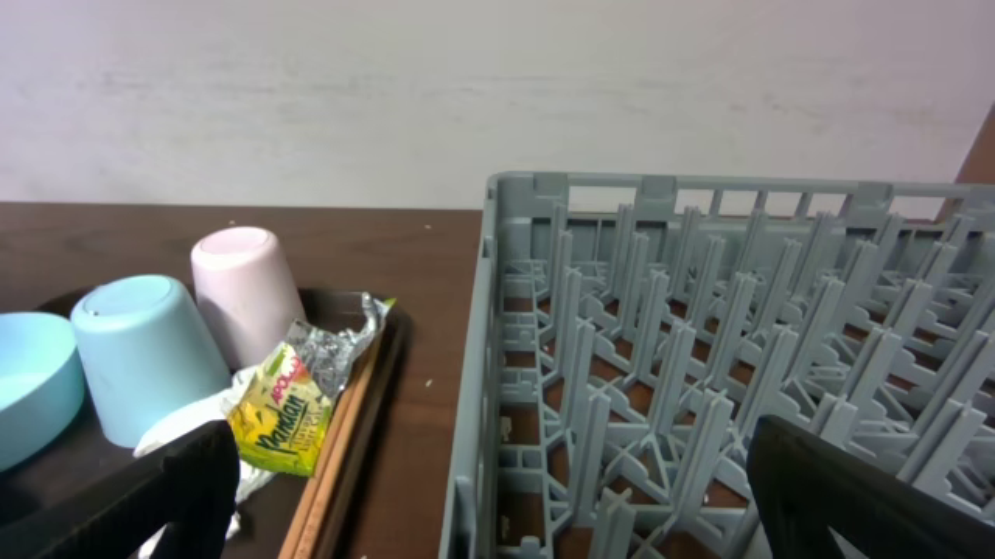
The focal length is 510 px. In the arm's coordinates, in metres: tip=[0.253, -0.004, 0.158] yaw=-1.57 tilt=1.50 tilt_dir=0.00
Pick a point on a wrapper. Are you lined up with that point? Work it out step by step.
Wrapper: pixel (288, 418)
Where the gripper would land, going straight down: below the picture
Offset right in the picture ≈ -0.123 m
Offset up in the picture ≈ 0.154 m
Picture right, in the arm's axes = (cos(yaw), sin(yaw)) = (cos(-1.57), sin(-1.57)) = (0.001, -1.000)
Picture up, in the arm's axes = (-sin(yaw), cos(yaw)) = (1.000, 0.001)
Move = offset right × picture right + offset up × picture up = -0.123 × (0.001, -1.000) + 0.154 × (1.000, 0.001) = (0.154, 0.123) m
New position = tip + move = (0.253, -0.004) + (0.154, 0.123) = (0.407, 0.119) m
Length of the move = √(0.154² + 0.123²) = 0.197 m
Lined up (within 0.02 m)? 0.197 ≥ 0.02, so no
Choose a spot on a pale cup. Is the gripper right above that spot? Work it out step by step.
Pale cup: pixel (246, 295)
Where the gripper would land, going straight down: below the picture
Offset right in the picture ≈ -0.166 m
Offset up in the picture ≈ 0.219 m
Picture right, in the arm's axes = (cos(yaw), sin(yaw)) = (cos(-1.57), sin(-1.57)) = (0.001, -1.000)
Picture up, in the arm's axes = (-sin(yaw), cos(yaw)) = (1.000, 0.001)
Move = offset right × picture right + offset up × picture up = -0.166 × (0.001, -1.000) + 0.219 × (1.000, 0.001) = (0.219, 0.166) m
New position = tip + move = (0.253, -0.004) + (0.219, 0.166) = (0.472, 0.162) m
Length of the move = √(0.219² + 0.166²) = 0.275 m
Lined up (within 0.02 m)? 0.275 ≥ 0.02, so no
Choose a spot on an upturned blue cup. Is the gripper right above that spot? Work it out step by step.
Upturned blue cup: pixel (140, 357)
Where the gripper would land, going straight down: below the picture
Offset right in the picture ≈ -0.196 m
Offset up in the picture ≈ 0.153 m
Picture right, in the arm's axes = (cos(yaw), sin(yaw)) = (cos(-1.57), sin(-1.57)) = (0.001, -1.000)
Picture up, in the arm's axes = (-sin(yaw), cos(yaw)) = (1.000, 0.001)
Move = offset right × picture right + offset up × picture up = -0.196 × (0.001, -1.000) + 0.153 × (1.000, 0.001) = (0.153, 0.196) m
New position = tip + move = (0.253, -0.004) + (0.153, 0.196) = (0.406, 0.192) m
Length of the move = √(0.153² + 0.196²) = 0.249 m
Lined up (within 0.02 m)? 0.249 ≥ 0.02, so no
